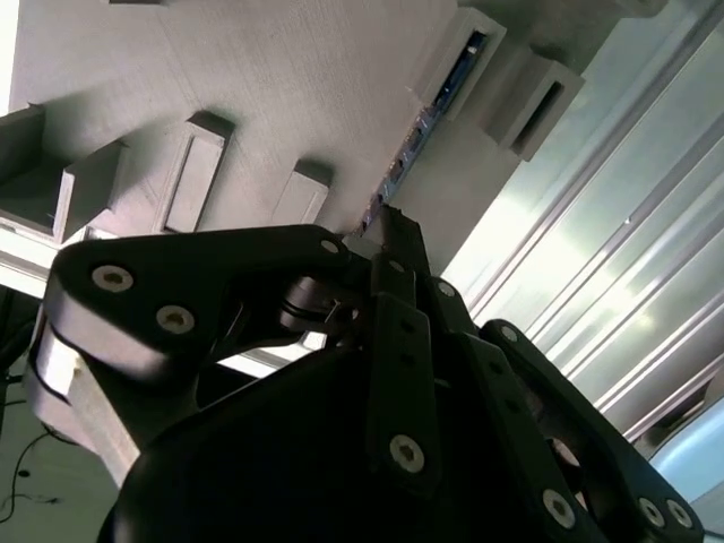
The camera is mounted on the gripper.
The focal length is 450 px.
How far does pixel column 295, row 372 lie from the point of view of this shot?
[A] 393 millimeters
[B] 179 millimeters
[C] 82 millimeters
C
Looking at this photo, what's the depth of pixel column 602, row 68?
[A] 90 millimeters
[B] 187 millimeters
B
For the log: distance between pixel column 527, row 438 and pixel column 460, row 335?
30 millimeters.
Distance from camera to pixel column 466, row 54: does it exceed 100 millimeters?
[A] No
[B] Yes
B
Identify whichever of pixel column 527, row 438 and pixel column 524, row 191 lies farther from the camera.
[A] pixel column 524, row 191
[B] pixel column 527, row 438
A
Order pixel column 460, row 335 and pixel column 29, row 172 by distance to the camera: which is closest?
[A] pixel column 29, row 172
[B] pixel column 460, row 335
B
